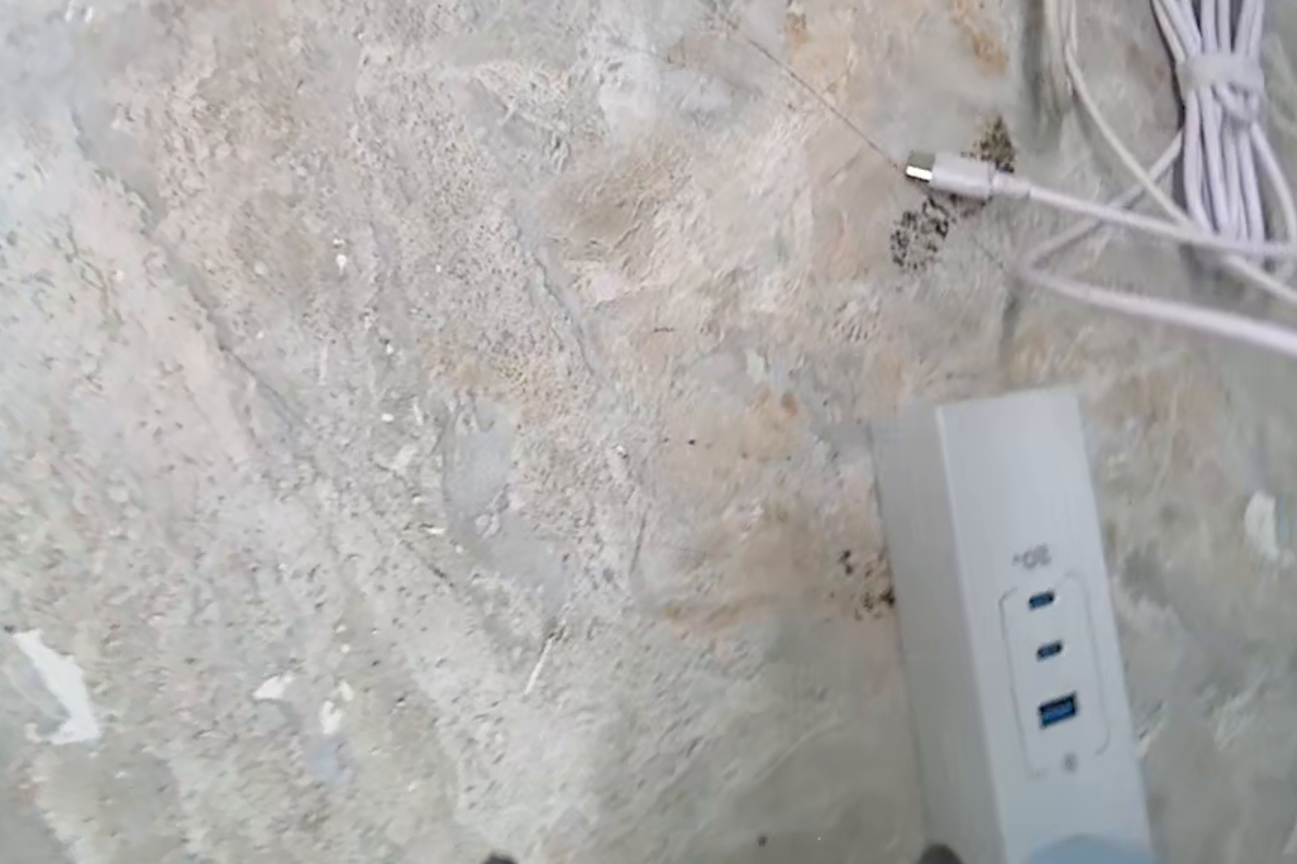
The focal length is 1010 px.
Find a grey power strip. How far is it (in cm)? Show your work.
Pixel: (985, 466)
Edge pixels: (907, 675), (1118, 642)
Size in pixels = sqrt((1118 - 907)^2 + (675 - 642)^2) = 214 px
Real size: about 5.1 cm
Distance from the camera = focal length * real size / size in pixels = 1010 * 5.1 / 214 = 24.1 cm
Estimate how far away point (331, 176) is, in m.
0.22
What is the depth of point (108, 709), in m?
0.19
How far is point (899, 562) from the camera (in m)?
0.25
